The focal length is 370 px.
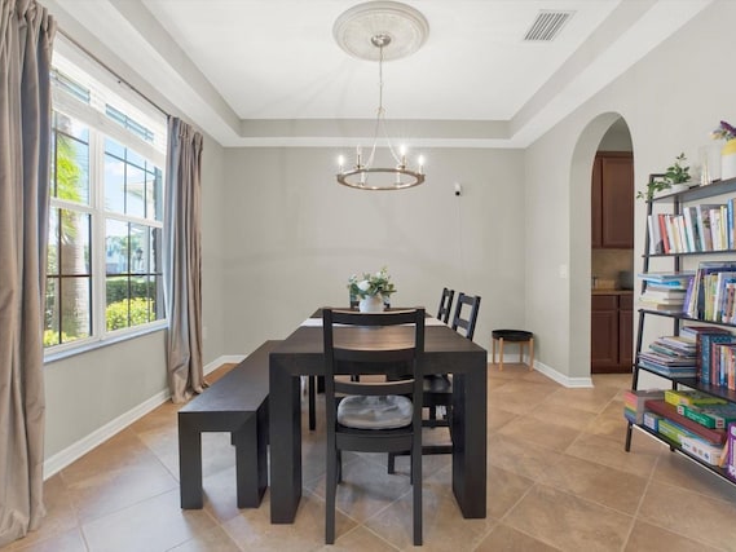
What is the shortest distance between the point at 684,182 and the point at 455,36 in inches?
70.1

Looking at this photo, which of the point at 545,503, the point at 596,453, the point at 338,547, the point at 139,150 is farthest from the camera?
the point at 139,150

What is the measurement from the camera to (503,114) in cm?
408

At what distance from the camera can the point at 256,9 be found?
2394 mm

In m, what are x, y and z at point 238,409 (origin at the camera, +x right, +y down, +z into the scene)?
(-0.62, 0.64, 1.75)

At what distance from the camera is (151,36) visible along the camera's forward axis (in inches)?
96.8

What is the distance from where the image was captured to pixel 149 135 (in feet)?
10.4

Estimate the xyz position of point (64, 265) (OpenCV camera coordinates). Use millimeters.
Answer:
(-1933, -66, 2330)

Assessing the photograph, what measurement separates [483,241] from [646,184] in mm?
2014

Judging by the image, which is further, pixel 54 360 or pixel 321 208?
pixel 321 208

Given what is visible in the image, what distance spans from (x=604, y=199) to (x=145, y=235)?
4.64 metres

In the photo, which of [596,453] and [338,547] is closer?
[338,547]

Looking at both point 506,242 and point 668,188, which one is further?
point 506,242

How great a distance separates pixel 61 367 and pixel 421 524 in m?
2.17

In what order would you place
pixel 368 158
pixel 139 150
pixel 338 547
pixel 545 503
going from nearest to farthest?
1. pixel 338 547
2. pixel 545 503
3. pixel 139 150
4. pixel 368 158

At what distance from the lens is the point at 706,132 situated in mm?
2057

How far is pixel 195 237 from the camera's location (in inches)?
137

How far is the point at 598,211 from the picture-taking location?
4.02 meters

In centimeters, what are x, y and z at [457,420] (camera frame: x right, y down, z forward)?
(45, 72, 182)

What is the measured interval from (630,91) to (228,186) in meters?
4.05

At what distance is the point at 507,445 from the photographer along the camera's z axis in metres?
2.42

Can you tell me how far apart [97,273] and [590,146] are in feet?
13.8

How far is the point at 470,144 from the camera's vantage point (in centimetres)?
439
